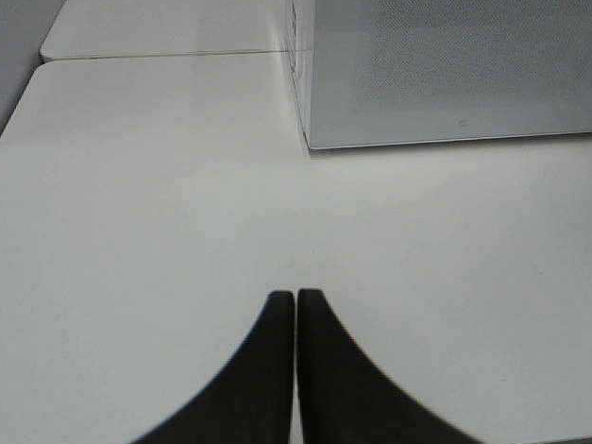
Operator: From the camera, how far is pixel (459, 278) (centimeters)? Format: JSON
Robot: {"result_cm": 43.2}
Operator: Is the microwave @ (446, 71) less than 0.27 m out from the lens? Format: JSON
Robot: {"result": false}
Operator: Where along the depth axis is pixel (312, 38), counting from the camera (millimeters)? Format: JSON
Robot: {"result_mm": 430}
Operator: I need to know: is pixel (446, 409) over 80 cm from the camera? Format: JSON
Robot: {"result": false}
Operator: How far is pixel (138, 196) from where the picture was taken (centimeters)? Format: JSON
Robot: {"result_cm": 49.5}
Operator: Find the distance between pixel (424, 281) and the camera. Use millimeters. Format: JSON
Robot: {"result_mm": 429}
